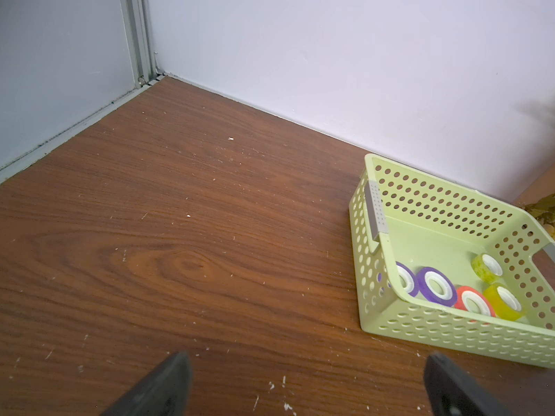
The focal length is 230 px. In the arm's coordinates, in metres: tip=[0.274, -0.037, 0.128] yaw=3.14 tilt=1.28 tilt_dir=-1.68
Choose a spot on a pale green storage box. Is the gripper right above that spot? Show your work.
Pale green storage box: at (448, 224)
Where the gripper would land: (257, 410)
Offset right in the picture ≈ 0.283 m
Offset up in the picture ≈ 0.248 m
Picture right, in the arm's axes = (cos(yaw), sin(yaw)) = (cos(3.14), sin(3.14)) = (-1.000, 0.002)
Picture up, in the arm's axes = (-sin(yaw), cos(yaw)) = (-0.002, -1.000)
Move = offset right × picture right + offset up × picture up = 0.283 × (-1.000, 0.002) + 0.248 × (-0.002, -1.000) = (-0.283, -0.247) m
Goal = tip + move = (0.274, -0.037) + (-0.283, -0.247) = (-0.009, -0.284) m
Length of the move = √((-0.283)² + (-0.247)²) = 0.376 m
Lined up (within 0.02 m)? 0.376 ≥ 0.02, so no
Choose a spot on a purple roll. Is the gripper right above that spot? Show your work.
Purple roll: at (443, 295)
Where the gripper would land: (257, 410)
Offset right in the picture ≈ 0.219 m
Offset up in the picture ≈ 0.119 m
Picture right, in the arm's axes = (cos(yaw), sin(yaw)) = (cos(3.14), sin(3.14)) = (-1.000, 0.002)
Picture up, in the arm's axes = (-sin(yaw), cos(yaw)) = (-0.002, -1.000)
Move = offset right × picture right + offset up × picture up = 0.219 × (-1.000, 0.002) + 0.119 × (-0.002, -1.000) = (-0.219, -0.119) m
Goal = tip + move = (0.274, -0.037) + (-0.219, -0.119) = (0.055, -0.156) m
Length of the move = √((-0.219)² + (-0.119)²) = 0.249 m
Lined up (within 0.02 m)? 0.249 ≥ 0.02, so no
